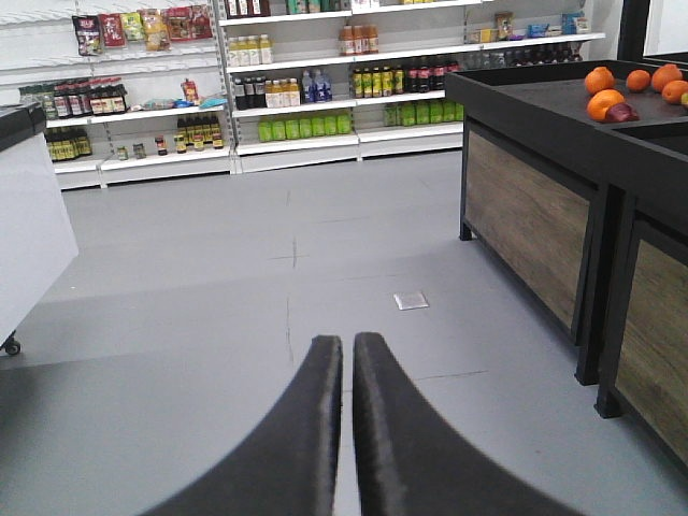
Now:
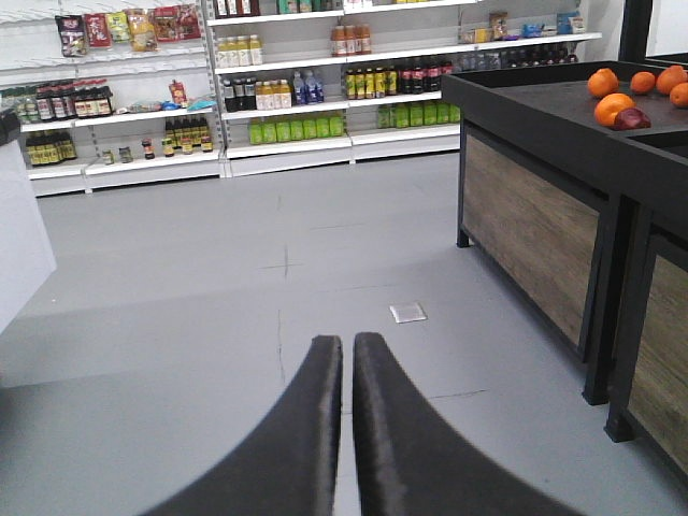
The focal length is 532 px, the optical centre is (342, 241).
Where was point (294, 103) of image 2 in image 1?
[302, 101]
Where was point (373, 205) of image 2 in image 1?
[379, 201]
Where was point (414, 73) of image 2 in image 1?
[420, 72]
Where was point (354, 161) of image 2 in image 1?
[361, 158]
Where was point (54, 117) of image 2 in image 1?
[70, 114]
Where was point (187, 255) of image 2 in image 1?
[199, 246]
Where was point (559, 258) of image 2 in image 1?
[554, 246]
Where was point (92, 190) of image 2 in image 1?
[107, 185]
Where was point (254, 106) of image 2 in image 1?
[263, 104]
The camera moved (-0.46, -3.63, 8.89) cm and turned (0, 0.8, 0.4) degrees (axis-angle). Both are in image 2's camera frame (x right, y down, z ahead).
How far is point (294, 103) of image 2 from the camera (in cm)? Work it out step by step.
Match in image 1: (302, 101)
Lens distortion: small
Corrected for the turn = (302, 101) rotated by (0, -0.8, -0.4) degrees = (294, 101)
Parallax in y = 101 − 103 = -2 px, too small to triangulate
Depth by eye ≈ 386.5 cm
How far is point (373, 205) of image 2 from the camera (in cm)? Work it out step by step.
Match in image 1: (379, 201)
Lens distortion: small
Corrected for the turn = (379, 201) rotated by (0, -0.8, -0.4) degrees = (371, 201)
Parallax in y = 201 − 205 = -4 px, too small to triangulate
Depth by eye ≈ 307.3 cm
